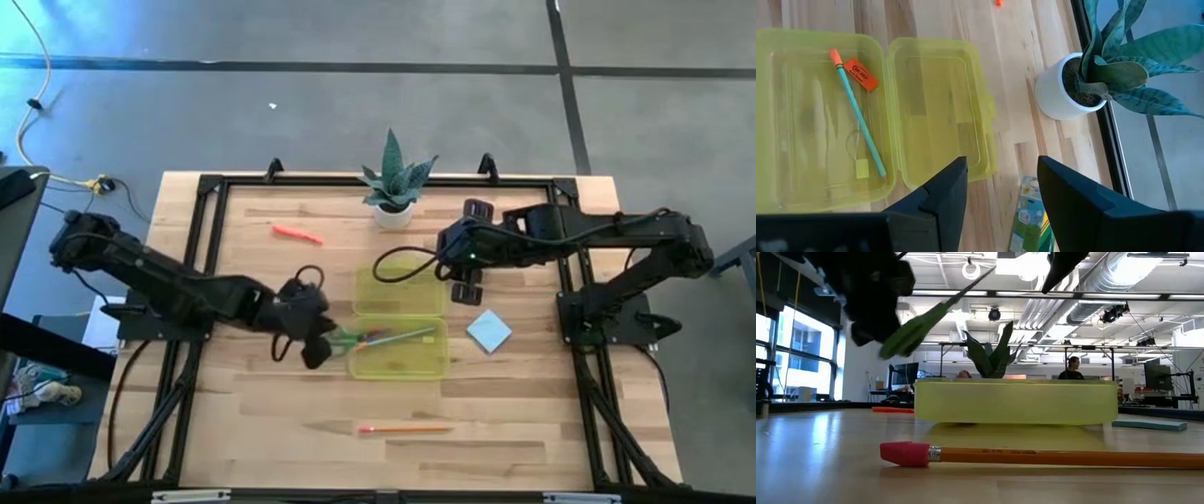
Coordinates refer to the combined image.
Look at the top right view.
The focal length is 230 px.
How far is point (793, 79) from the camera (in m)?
0.299
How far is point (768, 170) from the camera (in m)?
0.276
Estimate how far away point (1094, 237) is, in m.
0.063
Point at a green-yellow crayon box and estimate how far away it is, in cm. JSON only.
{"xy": [1030, 218], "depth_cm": 31.5}
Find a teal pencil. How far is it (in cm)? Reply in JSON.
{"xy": [861, 127], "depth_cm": 30.9}
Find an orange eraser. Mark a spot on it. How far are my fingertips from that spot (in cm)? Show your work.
Where the fingertips would meet: pixel (1004, 166), depth ≈ 10.9 cm
Orange eraser: pixel (861, 73), depth ≈ 32.0 cm
Forward = object depth - fingertip depth = 32.0 - 10.9 = 21.1 cm
Right of the fingertips ≈ -18.0 cm
Down from the fingertips ≈ -9.5 cm
Distance = √(forward² + right² + down²) = √(21.1² + (-18.0)² + (-9.5)²) = 29.3 cm
